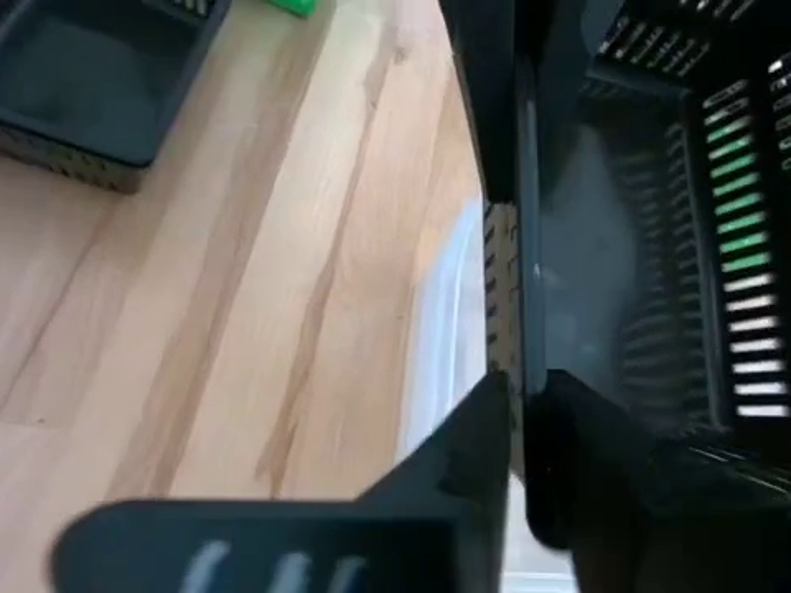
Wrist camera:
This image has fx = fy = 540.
Operator: Which way is the black basket at (70, 71) from the fingertips, left or right, and how far, in centimeters? Roughly is fine.
Robot: 22 left
Operator: would 40 centimetres of forward travel leave the gripper short of the black basket at (70, 71)
True or false?
Robot: false
